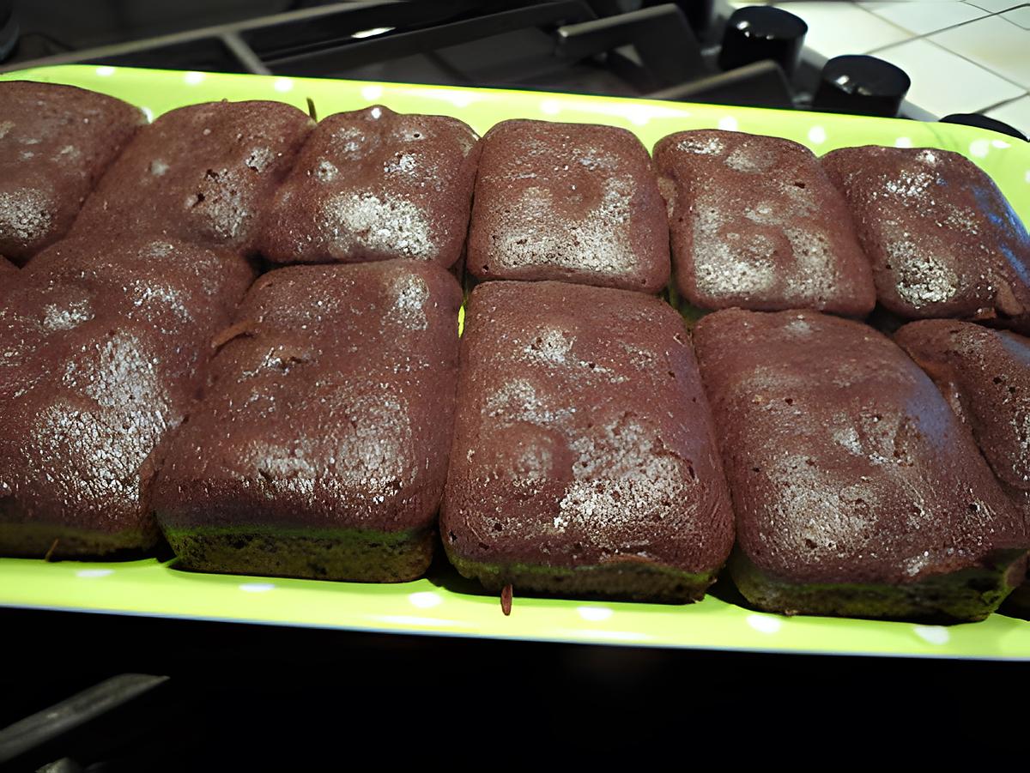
camera range to the mini loaf cake at (582, 449) = 230 millimeters
deeper of the black burner knob at (861, 87) and the spot at pixel (342, 502) = the black burner knob at (861, 87)
the spot at pixel (225, 343) depth value = 251 millimeters
more distant of the spot at pixel (436, 430) / the spot at pixel (870, 186) = the spot at pixel (870, 186)
